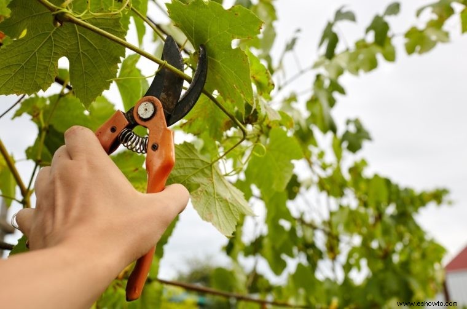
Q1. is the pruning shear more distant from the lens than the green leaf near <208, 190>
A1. No

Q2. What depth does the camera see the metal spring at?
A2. 52.3 cm

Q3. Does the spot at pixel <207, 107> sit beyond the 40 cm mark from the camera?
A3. Yes

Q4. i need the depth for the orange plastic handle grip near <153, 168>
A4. 49.0 cm

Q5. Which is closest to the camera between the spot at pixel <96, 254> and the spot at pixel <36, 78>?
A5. The spot at pixel <96, 254>

